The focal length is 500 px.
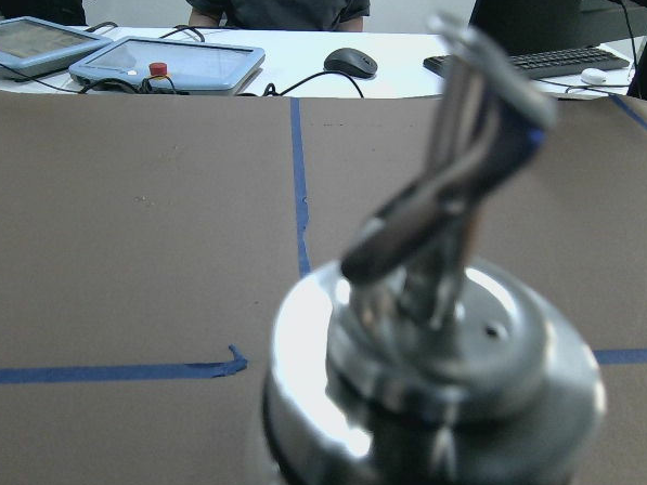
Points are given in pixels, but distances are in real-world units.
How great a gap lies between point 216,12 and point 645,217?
1.31 m

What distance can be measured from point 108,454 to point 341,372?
0.14m

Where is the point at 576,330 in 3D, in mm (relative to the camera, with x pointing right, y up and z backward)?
(158, -55, -316)

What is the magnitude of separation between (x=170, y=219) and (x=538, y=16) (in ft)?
1.78

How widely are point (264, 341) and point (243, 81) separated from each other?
2.198ft

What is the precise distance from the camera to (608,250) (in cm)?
38.6

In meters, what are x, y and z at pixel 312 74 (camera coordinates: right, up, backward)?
(-0.021, 0.324, -0.960)

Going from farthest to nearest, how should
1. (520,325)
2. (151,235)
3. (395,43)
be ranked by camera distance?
(395,43), (151,235), (520,325)

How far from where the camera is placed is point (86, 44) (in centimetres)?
94.8

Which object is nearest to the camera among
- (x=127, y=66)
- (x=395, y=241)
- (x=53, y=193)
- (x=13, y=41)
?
(x=395, y=241)

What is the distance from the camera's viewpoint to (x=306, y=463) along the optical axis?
0.526 ft

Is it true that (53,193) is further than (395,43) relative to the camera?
No

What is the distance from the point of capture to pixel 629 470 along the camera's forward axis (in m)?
0.24

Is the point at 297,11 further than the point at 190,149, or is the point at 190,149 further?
the point at 297,11

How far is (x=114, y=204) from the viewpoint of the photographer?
0.40 metres

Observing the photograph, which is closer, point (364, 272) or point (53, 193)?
point (364, 272)

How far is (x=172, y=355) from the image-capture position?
0.28 meters

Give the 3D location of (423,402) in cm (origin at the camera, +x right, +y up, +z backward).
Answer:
(3.0, -4.9, -15.3)

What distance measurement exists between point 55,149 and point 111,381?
0.29 m

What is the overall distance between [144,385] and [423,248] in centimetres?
18.5

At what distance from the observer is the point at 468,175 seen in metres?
0.15

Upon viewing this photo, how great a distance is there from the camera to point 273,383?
17.0cm

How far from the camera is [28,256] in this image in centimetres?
34.3
